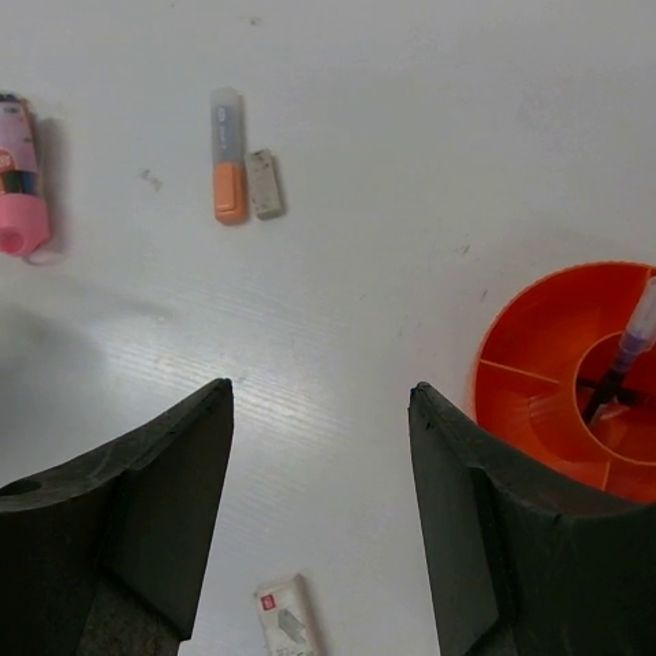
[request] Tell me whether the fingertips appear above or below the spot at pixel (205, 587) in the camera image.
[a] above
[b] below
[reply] [a] above
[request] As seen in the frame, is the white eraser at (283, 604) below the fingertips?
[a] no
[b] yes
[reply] [b] yes
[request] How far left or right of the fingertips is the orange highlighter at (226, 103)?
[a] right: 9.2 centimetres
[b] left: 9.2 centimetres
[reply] [b] left: 9.2 centimetres
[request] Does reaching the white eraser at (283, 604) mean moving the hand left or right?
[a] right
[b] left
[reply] [b] left
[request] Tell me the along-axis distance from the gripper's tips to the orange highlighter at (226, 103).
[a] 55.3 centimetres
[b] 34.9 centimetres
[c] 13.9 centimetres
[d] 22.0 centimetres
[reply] [b] 34.9 centimetres
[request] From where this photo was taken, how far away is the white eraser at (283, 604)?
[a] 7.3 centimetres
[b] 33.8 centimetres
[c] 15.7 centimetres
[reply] [b] 33.8 centimetres
